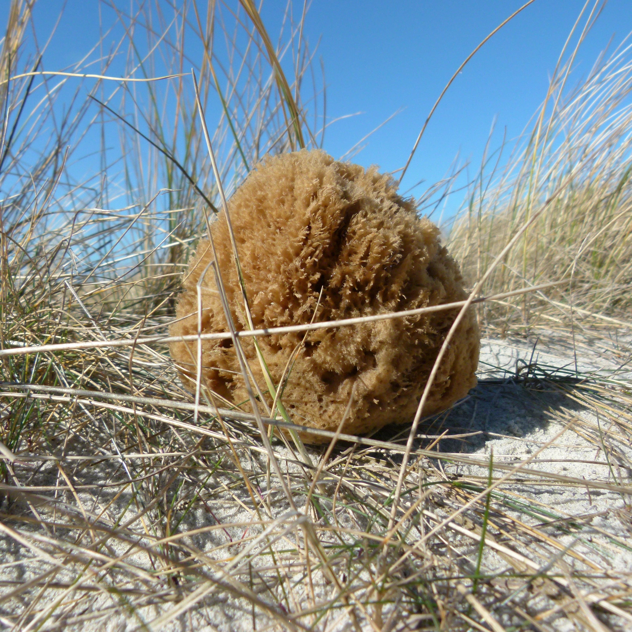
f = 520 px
What depth would a depth sensor at the camera report for the natural sea sponge at (x=354, y=278), in inches? 9.4 inches.
Estimate, in the real 3D scene, the distance from pixel (x=408, y=301) to the natural sea sponge at (x=354, y=278). [inches] 1.1 inches.
Let me know whether pixel (x=387, y=219) is farther from the camera than 4.1 inches. Yes or no? Yes.
